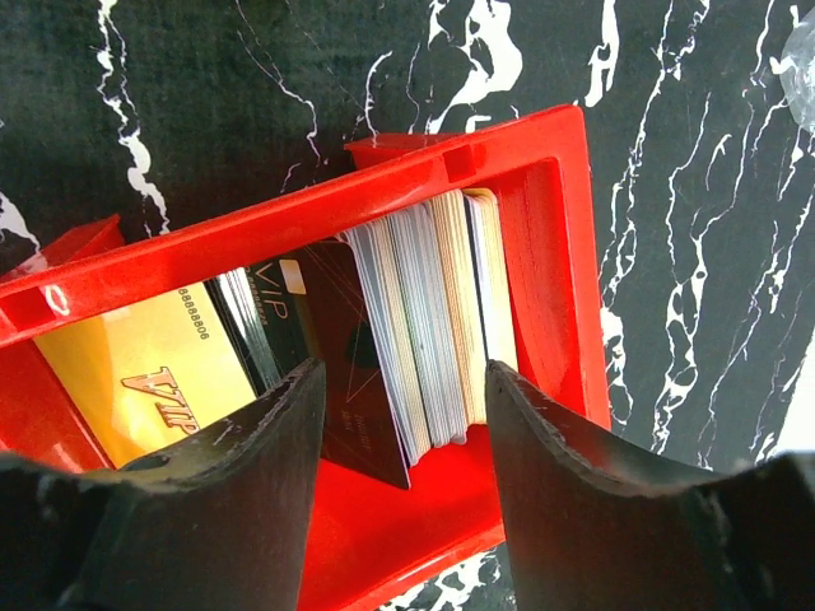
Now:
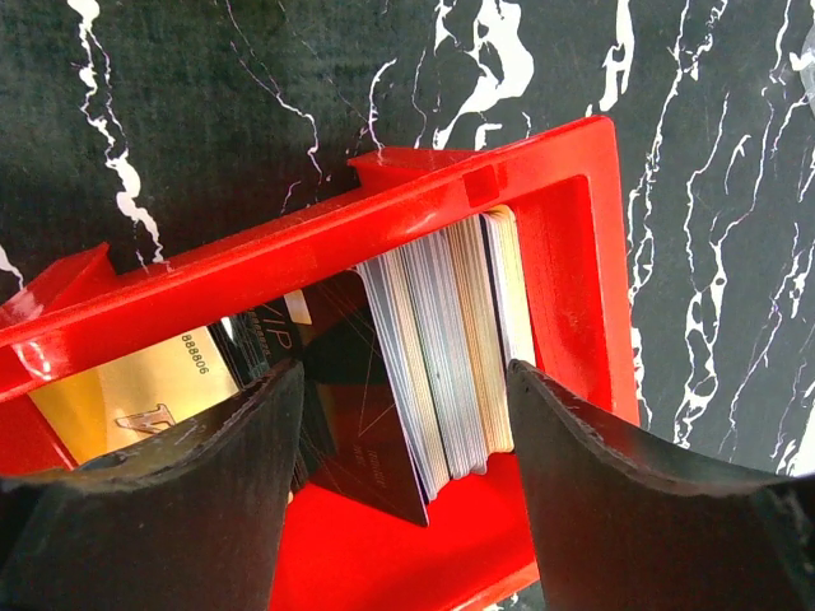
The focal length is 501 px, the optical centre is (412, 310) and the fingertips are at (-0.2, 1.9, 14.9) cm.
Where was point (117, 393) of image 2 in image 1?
[123, 352]
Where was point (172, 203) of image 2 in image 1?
[179, 179]
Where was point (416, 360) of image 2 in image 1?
[401, 331]
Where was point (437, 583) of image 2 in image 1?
[418, 538]
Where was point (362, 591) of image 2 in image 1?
[347, 545]
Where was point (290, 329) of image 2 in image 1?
[287, 299]
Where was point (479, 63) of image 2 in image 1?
[470, 57]
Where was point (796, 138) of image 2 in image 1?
[776, 138]
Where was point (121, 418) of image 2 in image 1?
[127, 378]
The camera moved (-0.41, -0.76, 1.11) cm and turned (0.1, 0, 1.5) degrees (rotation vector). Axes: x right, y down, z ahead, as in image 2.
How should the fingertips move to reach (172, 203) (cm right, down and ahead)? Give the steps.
Same point in image 1: (179, 179)
Lens distortion: small
With the camera's turn undone = (179, 179) rotated by (-0.1, 0, -1.5) degrees = (176, 186)
Parallax in y = 186 - 203 = -17 px
Pixels from centre = 186 - 310 = -124 px
Depth = (focal length · move down - pixels from centre · move ahead) / parallax = (501 · (-0.76) - (-124) · 1.11) / (-17) = (-380.76 - (-137.64)) / (-17) = -243.12 / (-17) = 14.3 cm
Right of the camera = (x - centre x) · depth / focal length = (172 - 412) · 14.3 / 501 = -6.9 cm
Down from the camera = (y - centre y) · depth / focal length = (203 - 310) · 14.3 / 501 = -3.1 cm
Offset = (right, down, depth) - fingertips = (-6.9, -3.1, 14.3) - (-0.2, 1.9, 14.9) = (-6.7, -5.0, -0.6) cm
Is that point where the fingertips would close? no
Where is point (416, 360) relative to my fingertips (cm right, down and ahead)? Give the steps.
Same point in image 1: (401, 331)
Lens distortion: small
With the camera's turn undone = (401, 331) rotated by (-0.1, 0, -1.5) degrees = (402, 332)
Parallax in y = 332 - 360 = -28 px
Pixels from centre = 332 - 310 = 22 px
Depth = (focal length · move down - pixels from centre · move ahead) / parallax = (501 · (-0.76) - 22 · 1.11) / (-28) = (-380.76 - 24.42) / (-28) = -405.18 / (-28) = 14.5 cm
Right of the camera = (x - centre x) · depth / focal length = (416 - 412) · 14.5 / 501 = 0.1 cm
Down from the camera = (y - centre y) · depth / focal length = (360 - 310) · 14.5 / 501 = 1.4 cm
Offset = (right, down, depth) - fingertips = (0.1, 1.4, 14.5) - (-0.2, 1.9, 14.9) = (0.3, -0.5, -0.4) cm
Is that point where the fingertips would close? yes
